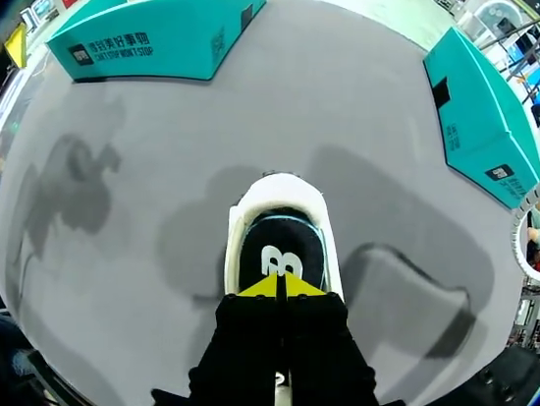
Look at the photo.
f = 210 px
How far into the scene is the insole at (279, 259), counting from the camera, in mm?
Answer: about 133 mm
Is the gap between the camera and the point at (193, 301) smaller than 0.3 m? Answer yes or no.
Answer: yes
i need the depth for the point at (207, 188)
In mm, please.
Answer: about 221 mm
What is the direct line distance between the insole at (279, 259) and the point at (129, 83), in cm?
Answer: about 34.8 cm
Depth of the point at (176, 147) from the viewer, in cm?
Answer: about 22.6 cm
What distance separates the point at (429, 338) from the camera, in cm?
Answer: about 20.2 cm
